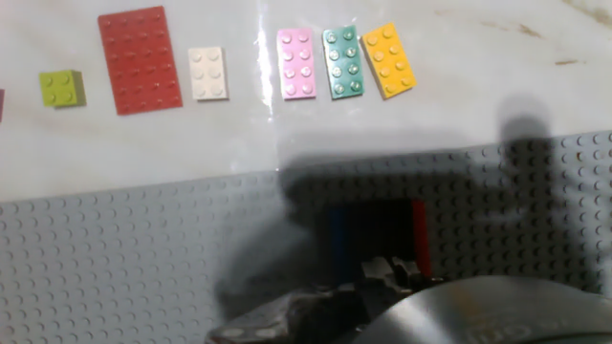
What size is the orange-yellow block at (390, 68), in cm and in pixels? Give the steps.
Physical size ~ 3.2 cm
Endpoints: (376, 30), (400, 92)
Size in pixels = sqrt((400 - 376)**2 + (92 - 30)**2) = 66 px
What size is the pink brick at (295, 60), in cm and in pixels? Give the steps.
Physical size ~ 3.2 cm
Endpoints: (293, 29), (298, 98)
Size in pixels = sqrt((298 - 293)**2 + (98 - 29)**2) = 69 px
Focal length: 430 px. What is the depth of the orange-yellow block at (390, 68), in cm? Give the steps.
Distance = focal length * physical size / size in pixels = 430 * 3.2 / 66 = 20.8 cm
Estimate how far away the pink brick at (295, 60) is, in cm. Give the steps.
Distance = focal length * physical size / size in pixels = 430 * 3.2 / 69 = 19.9 cm
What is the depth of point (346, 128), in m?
0.218
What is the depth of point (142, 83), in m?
0.213
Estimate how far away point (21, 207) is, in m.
0.219
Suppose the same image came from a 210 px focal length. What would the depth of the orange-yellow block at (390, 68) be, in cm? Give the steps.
Distance = focal length * physical size / size in pixels = 210 * 3.2 / 66 = 10.2 cm
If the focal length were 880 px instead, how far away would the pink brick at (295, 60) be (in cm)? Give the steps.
Distance = focal length * physical size / size in pixels = 880 * 3.2 / 69 = 40.8 cm
